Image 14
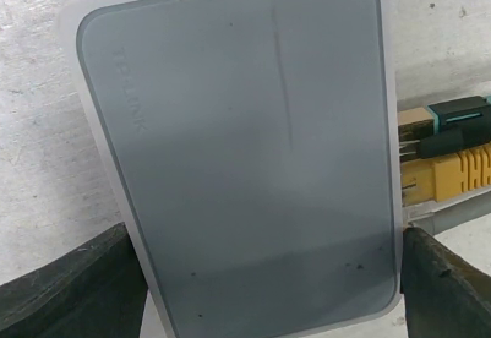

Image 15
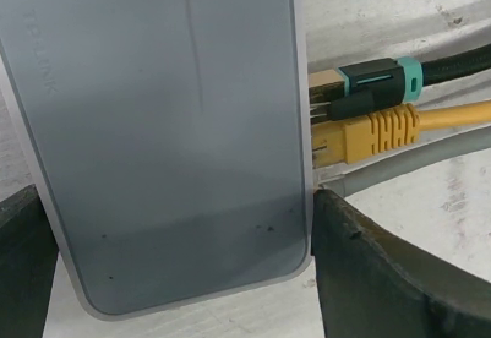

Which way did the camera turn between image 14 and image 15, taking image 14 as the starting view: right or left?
right
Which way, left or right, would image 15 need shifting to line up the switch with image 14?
right
